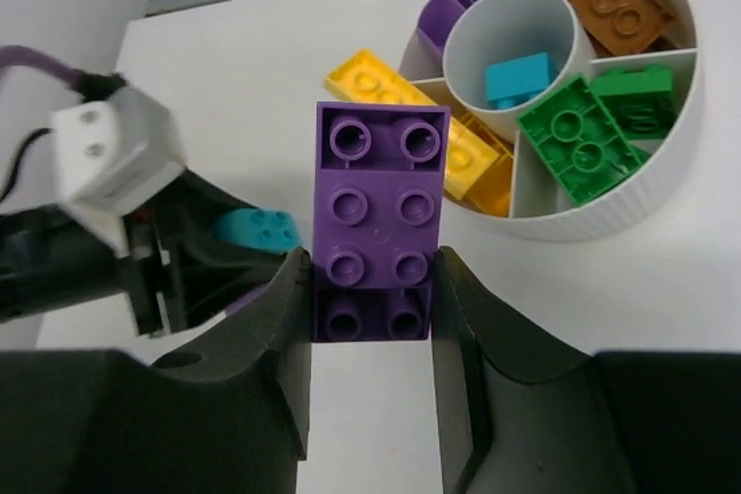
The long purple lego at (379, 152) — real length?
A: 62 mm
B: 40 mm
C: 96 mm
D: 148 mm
A

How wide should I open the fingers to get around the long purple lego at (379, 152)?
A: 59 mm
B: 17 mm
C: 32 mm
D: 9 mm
C

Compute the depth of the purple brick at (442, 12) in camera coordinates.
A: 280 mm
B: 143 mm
A

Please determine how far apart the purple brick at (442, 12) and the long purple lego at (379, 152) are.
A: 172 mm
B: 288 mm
A

